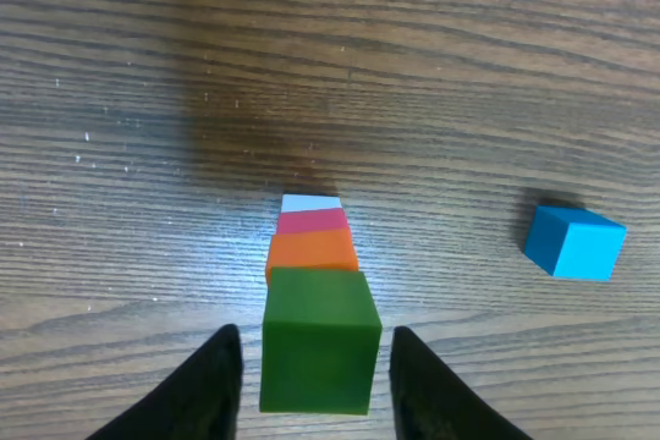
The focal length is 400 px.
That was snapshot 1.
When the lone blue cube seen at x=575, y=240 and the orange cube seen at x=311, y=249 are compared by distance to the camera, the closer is the orange cube.
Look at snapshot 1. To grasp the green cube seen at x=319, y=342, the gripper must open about 2.4 cm.
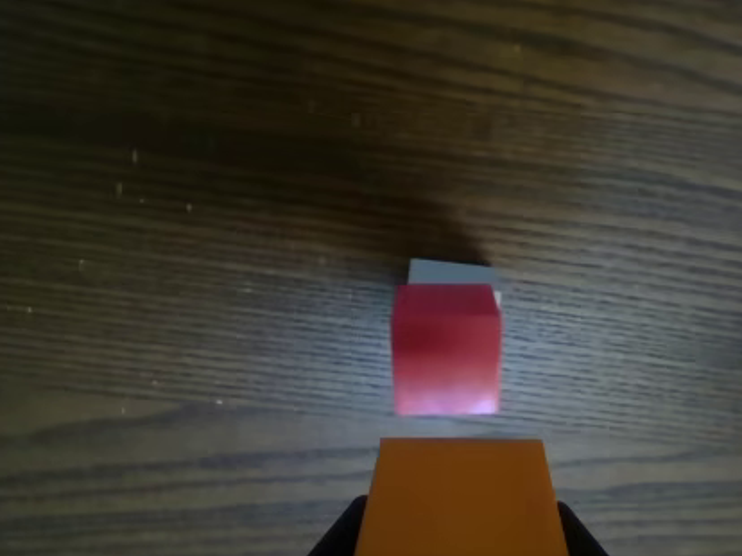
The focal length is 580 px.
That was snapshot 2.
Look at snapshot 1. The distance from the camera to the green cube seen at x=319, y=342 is 8.3 cm.
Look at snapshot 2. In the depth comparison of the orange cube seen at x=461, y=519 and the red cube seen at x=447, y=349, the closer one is the orange cube.
